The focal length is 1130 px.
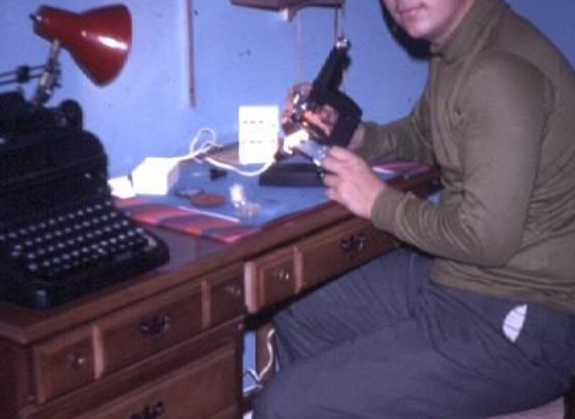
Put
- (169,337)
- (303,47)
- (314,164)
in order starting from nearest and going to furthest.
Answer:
(169,337)
(314,164)
(303,47)

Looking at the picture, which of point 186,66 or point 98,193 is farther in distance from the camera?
point 186,66

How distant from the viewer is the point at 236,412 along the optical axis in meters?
2.36

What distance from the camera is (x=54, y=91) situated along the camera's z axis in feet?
8.47

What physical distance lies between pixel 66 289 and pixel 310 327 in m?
1.03

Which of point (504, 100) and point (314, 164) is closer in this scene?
point (504, 100)

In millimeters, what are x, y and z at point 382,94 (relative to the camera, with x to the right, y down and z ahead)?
(308, -372, 3694)

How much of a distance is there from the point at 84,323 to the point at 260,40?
1411 millimetres

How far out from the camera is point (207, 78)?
9.86 feet

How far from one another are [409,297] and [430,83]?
1.72 feet

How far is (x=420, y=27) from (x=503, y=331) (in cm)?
71

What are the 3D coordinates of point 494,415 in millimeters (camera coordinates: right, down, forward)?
(438, 435, 2394)

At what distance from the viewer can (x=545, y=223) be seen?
246cm

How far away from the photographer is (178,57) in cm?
290

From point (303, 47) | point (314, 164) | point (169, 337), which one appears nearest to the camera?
point (169, 337)

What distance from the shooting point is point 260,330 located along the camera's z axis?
10.6 ft

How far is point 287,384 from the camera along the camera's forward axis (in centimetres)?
241

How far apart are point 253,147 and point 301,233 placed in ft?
1.70

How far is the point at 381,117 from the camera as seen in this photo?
146 inches

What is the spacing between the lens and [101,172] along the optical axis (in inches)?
87.9

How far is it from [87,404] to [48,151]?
1.59 feet

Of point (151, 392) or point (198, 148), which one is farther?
point (198, 148)

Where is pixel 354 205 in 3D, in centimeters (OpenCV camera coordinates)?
(15, -1, 249)
